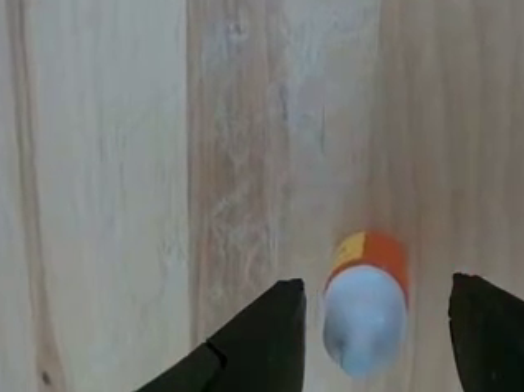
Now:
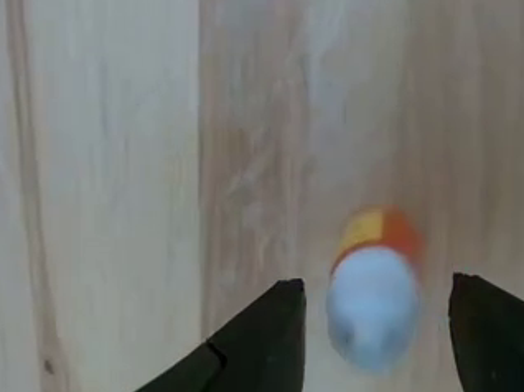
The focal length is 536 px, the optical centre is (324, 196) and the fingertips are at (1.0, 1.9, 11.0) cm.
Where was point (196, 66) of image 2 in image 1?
[185, 99]
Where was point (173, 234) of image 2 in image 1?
[165, 253]
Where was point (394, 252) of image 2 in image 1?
[377, 269]
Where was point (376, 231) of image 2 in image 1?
[358, 250]
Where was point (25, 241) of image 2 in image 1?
[25, 261]
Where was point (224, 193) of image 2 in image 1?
[212, 215]
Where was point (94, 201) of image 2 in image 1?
[91, 223]
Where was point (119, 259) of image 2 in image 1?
[113, 277]
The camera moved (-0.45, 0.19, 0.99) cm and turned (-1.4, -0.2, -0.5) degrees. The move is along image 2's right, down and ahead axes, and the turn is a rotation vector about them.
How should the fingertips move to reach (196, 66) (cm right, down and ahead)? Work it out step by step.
Same point in image 1: (185, 99)
Lens distortion: small
Corrected for the turn = (185, 99) rotated by (1.4, 0.2, 0.5) degrees = (187, 84)
Shift in y = 84 − 66 = 18 px
Pixels from centre = 84 − 196 = -112 px
Depth = (focal length × move down − pixels from centre × move ahead) ÷ shift = (536 × 0.19 − (-112) × 0.99) ÷ 18 = (101.84 − (-110.88)) ÷ 18 = 212.72 ÷ 18 = 11.8 cm
Right of the camera = (x − centre x) × depth ÷ focal length = (196 − 324) × 11.8 ÷ 536 = -2.8 cm
Down from the camera = (y − centre y) × depth ÷ focal length = (66 − 196) × 11.8 ÷ 536 = -2.9 cm
From the fingertips = (right, down, depth) − fingertips = (-2.8, -2.9, 11.8) − (1.0, 1.9, 11.0) = (-3.8, -4.8, 0.8) cm
If I closed now, would that point be between the fingertips? no
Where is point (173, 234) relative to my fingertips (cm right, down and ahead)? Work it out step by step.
Same point in image 1: (165, 253)
Lens distortion: small
Corrected for the turn = (165, 253) rotated by (1.4, 0.2, 0.5) degrees = (167, 238)
Shift in x = 167 − 173 = -6 px, too small to triangulate
Depth by eye ≈ 13.4 cm
Right of the camera = (x − centre x) × depth ÷ focal length = (173 − 324) × 13.4 ÷ 536 = -3.8 cm
Down from the camera = (y − centre y) × depth ÷ focal length = (234 − 196) × 13.4 ÷ 536 = 0.9 cm
From the fingertips = (right, down, depth) − fingertips = (-3.8, 0.9, 13.4) − (1.0, 1.9, 11.0) = (-4.8, -1.0, 2.4) cm
If I closed now, would that point be between the fingertips? no
